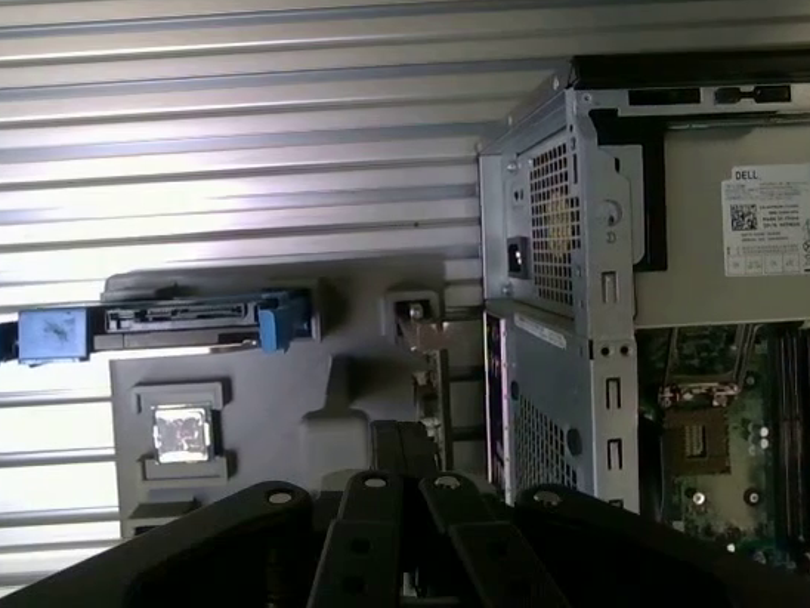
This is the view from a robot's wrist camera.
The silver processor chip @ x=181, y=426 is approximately 0.036 meters in width.
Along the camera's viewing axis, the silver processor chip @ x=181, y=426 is 0.362 meters out.
